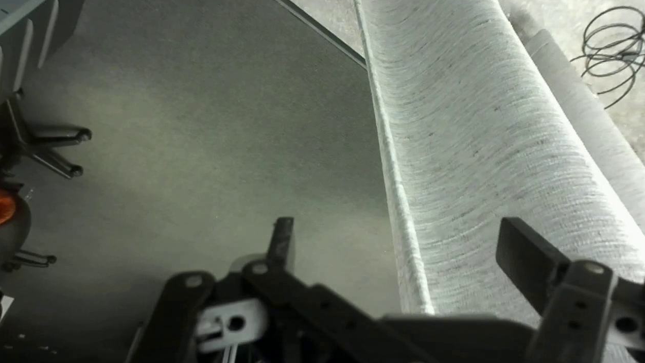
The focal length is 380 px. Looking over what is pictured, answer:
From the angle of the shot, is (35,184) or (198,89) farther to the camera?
(35,184)

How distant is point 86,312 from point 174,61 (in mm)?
3080

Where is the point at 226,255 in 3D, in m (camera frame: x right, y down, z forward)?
(-0.719, 0.557, 2.836)

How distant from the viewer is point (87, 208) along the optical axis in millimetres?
2506

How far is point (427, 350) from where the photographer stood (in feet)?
0.276

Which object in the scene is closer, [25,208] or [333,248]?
[25,208]

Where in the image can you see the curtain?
[480,140]

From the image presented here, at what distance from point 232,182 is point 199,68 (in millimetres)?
739

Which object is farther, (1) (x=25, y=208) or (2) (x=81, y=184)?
(2) (x=81, y=184)

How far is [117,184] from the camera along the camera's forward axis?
2332 millimetres

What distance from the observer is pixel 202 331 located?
103mm

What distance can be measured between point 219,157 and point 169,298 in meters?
2.125

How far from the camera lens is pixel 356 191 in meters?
2.278

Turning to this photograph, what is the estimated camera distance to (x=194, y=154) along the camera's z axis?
84.15 inches

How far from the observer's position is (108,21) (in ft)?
5.378

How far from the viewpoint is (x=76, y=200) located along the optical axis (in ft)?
8.040

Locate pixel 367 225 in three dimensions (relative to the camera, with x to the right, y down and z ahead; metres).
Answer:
(0.299, 0.293, 2.498)

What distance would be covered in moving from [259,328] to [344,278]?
297.0cm
